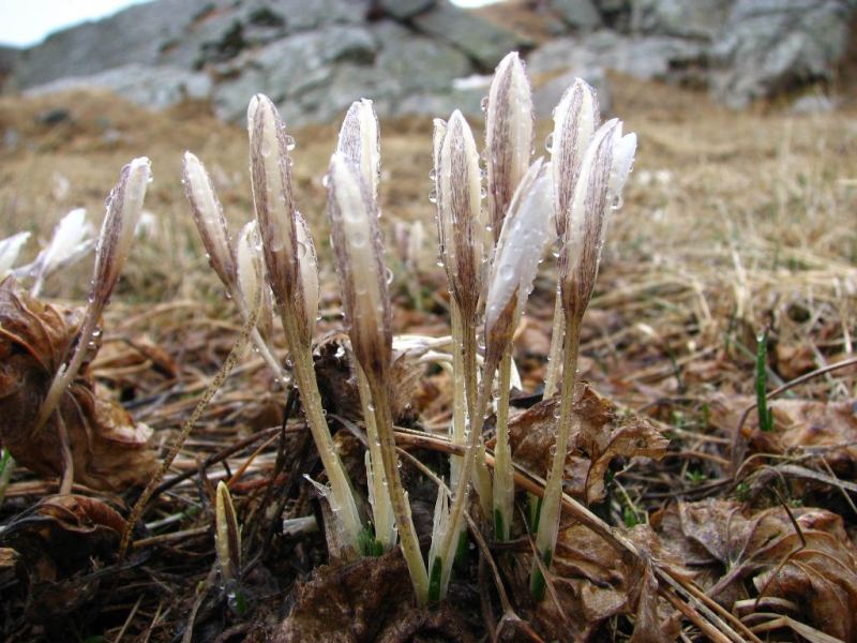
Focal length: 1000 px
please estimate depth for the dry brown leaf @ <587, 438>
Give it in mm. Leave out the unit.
180
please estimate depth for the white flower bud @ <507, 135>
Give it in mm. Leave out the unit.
158
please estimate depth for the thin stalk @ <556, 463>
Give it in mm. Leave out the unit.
159
